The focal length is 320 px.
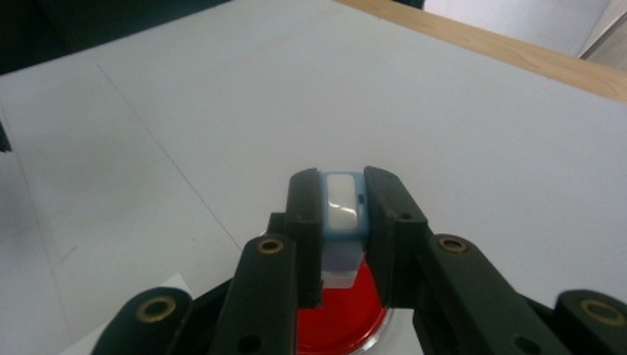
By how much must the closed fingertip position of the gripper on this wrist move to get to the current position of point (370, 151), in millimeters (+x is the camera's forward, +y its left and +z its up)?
(123, -34, 28)

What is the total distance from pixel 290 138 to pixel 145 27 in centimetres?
101.0

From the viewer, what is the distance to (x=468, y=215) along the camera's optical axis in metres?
0.19

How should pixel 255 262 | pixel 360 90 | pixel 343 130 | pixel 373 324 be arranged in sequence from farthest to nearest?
pixel 360 90
pixel 343 130
pixel 373 324
pixel 255 262

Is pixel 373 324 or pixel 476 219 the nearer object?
pixel 373 324

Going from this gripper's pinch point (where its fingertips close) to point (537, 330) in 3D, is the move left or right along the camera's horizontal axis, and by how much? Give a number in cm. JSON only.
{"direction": "right", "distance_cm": 2.5}

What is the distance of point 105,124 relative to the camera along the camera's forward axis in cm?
27.8

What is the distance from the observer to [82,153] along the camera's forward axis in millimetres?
255

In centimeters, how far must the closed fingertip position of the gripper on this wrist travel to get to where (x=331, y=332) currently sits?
6.7

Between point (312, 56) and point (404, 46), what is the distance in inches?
3.87

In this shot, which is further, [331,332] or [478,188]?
[478,188]

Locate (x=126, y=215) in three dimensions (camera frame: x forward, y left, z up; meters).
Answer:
(0.210, 0.122, -0.024)

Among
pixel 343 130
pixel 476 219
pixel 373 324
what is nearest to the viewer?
pixel 373 324

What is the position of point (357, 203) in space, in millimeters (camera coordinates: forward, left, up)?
(92, -13, -7)

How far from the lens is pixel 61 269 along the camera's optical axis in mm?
186

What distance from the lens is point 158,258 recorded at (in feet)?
0.61

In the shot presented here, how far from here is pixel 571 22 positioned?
120.4cm

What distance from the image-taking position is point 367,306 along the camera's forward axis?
14.8 centimetres

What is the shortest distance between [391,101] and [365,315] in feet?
0.62

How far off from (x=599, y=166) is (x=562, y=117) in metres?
0.05

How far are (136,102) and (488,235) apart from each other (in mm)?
307

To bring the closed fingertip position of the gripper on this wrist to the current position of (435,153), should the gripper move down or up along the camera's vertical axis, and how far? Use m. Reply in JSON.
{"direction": "up", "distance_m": 0.026}

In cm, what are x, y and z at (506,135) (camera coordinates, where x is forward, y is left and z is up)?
(23.7, -14.4, 3.2)

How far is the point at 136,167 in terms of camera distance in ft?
0.79

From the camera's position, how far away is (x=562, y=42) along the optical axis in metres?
1.25

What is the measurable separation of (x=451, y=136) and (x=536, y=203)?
72 millimetres

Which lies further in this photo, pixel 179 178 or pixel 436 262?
pixel 179 178
